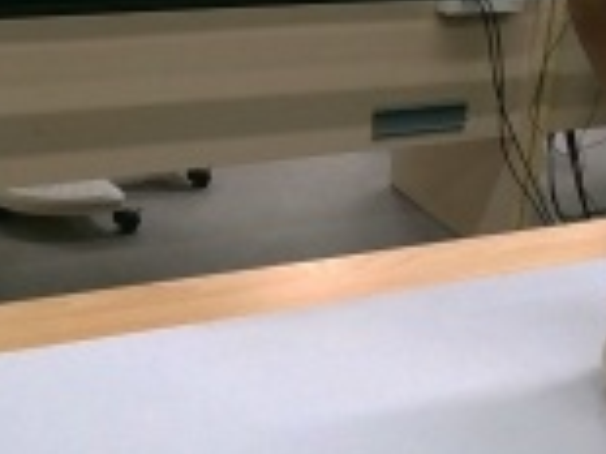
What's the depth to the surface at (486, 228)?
201.5 cm.
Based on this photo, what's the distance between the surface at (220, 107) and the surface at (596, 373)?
120.2 cm.
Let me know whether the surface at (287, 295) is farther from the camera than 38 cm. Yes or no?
Yes.
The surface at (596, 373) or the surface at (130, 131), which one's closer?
The surface at (596, 373).
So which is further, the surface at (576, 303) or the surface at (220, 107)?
The surface at (220, 107).
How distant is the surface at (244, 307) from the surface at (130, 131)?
105.0 cm.
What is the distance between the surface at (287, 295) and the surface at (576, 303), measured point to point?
18.4 cm.
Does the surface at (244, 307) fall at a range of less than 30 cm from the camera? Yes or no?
No.
